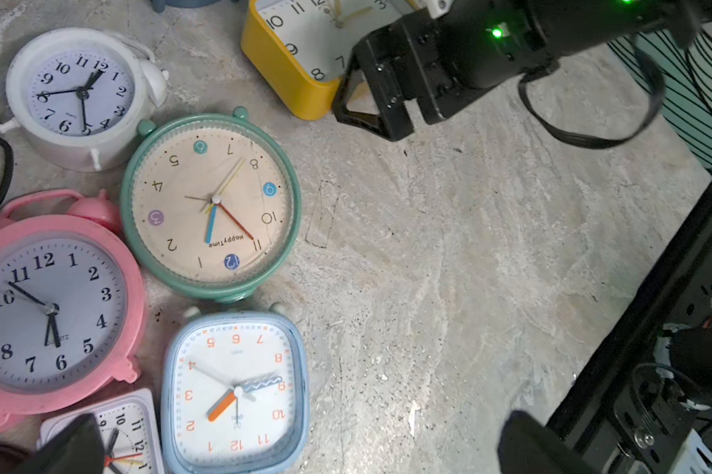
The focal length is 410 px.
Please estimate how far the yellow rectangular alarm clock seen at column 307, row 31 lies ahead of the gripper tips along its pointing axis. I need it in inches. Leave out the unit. 11.3
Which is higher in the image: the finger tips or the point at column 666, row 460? the finger tips
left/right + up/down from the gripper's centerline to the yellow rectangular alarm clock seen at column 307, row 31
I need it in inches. right: 0.2; up: 1.8
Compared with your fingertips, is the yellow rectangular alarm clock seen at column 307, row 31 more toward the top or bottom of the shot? top
